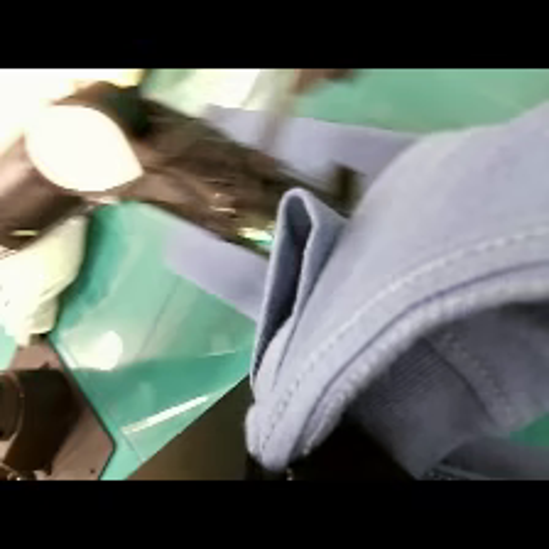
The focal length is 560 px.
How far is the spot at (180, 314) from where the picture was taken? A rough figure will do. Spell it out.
six hundred five millimetres
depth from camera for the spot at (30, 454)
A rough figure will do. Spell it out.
seven hundred seventeen millimetres
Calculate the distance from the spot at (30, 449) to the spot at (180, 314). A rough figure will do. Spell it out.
two hundred eighty-seven millimetres
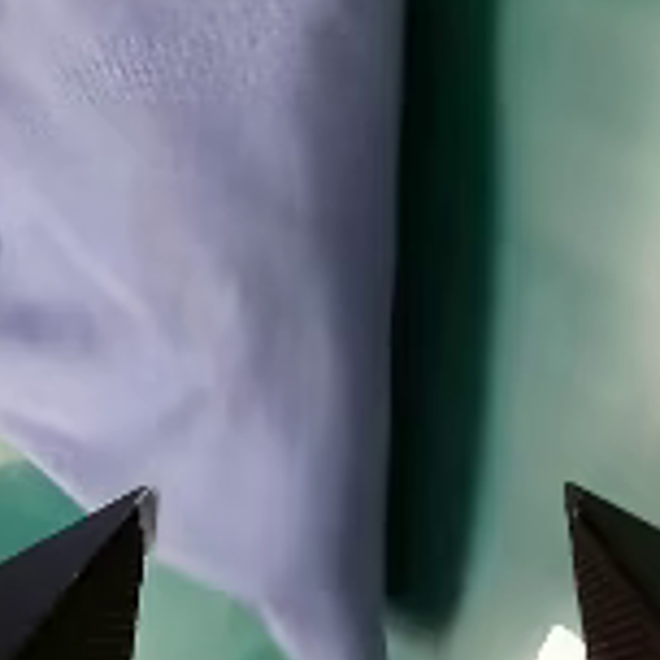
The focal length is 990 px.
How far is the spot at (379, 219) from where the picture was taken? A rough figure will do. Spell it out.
one hundred ninety-four millimetres
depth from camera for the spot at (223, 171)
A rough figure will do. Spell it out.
two hundred eight millimetres
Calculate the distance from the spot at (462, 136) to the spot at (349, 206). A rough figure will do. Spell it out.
twenty-five millimetres
